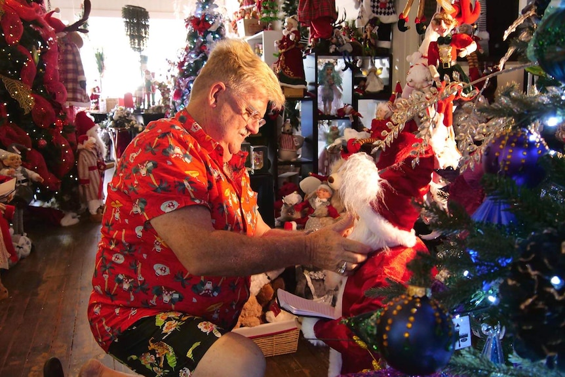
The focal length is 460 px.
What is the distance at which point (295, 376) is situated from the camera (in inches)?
80.5

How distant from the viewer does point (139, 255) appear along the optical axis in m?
1.34

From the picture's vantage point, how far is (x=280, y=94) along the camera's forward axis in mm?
1525

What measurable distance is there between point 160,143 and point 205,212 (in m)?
0.23

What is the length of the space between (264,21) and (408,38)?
172 centimetres

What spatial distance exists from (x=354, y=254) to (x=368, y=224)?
21 centimetres

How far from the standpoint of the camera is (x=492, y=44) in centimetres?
291

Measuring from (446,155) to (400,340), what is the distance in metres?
1.53

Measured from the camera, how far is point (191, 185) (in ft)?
4.00

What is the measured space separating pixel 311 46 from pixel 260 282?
2.22 meters

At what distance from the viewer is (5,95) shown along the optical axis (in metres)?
4.02

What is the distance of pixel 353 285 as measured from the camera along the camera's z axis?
4.70 feet

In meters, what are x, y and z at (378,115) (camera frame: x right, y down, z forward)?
(0.66, -0.50, 3.19)

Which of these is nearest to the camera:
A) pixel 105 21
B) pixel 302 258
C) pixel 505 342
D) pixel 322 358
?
pixel 505 342

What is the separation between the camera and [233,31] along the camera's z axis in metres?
6.15

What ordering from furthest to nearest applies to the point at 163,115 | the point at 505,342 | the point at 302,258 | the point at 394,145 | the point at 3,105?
the point at 163,115, the point at 3,105, the point at 394,145, the point at 302,258, the point at 505,342

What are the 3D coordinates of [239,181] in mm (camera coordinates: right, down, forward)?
(-143, -24, 1547)

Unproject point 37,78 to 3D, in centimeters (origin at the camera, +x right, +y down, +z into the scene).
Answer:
(-225, -101, 427)

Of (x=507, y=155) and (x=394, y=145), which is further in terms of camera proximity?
(x=394, y=145)

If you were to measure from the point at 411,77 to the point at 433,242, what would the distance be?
2.91 feet

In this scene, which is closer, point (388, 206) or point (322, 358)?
point (388, 206)

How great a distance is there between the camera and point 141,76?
8750 millimetres

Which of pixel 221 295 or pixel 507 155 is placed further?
pixel 221 295
